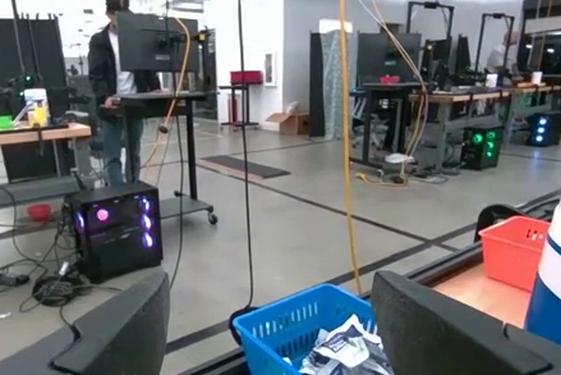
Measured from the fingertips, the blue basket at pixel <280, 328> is 26 cm away.
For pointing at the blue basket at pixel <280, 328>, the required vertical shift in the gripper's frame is down.
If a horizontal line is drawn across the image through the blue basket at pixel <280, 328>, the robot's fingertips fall above it.
